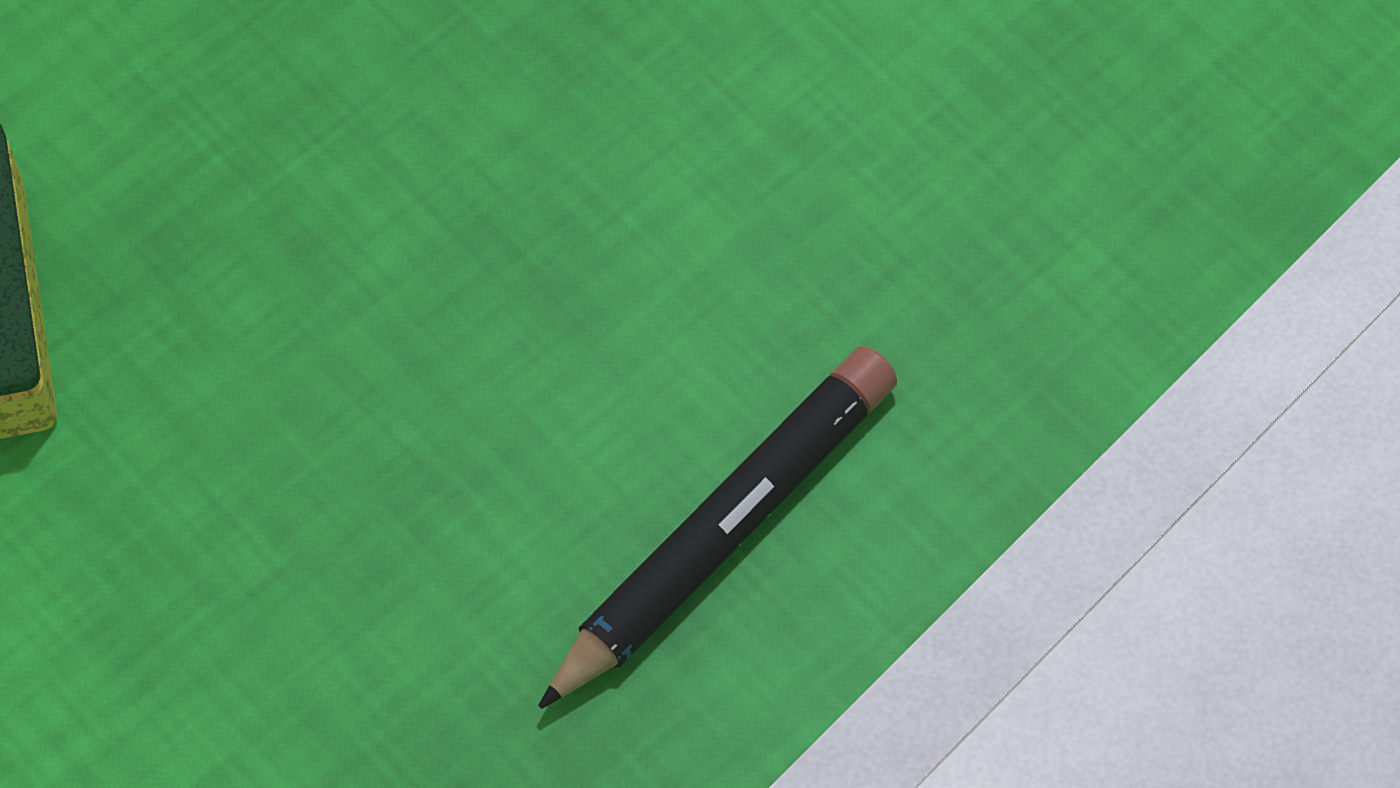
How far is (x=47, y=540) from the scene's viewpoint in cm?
70.8

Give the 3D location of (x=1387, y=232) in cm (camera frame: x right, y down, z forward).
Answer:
(8.2, -1.9, 39.1)

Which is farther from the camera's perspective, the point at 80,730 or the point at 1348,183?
the point at 1348,183

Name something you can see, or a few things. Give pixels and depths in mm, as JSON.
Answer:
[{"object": "marker", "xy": [724, 520], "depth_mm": 696}]

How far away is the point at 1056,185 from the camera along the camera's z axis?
0.745 metres

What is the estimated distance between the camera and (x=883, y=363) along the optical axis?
71.2 centimetres

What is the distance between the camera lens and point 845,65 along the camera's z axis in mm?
759

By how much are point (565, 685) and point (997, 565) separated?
320mm

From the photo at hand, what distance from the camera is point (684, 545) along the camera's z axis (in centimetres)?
69.3

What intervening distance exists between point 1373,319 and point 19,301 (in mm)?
389

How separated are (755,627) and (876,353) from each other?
66 mm

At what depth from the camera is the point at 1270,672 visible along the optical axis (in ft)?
1.206

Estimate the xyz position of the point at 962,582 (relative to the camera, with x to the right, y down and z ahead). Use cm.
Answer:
(5.6, 4.1, 70.2)

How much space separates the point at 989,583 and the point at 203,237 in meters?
0.400

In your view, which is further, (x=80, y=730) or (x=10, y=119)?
(x=10, y=119)

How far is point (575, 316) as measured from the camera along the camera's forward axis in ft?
2.398

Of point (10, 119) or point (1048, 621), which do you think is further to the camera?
point (10, 119)

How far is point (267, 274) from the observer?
0.736 metres
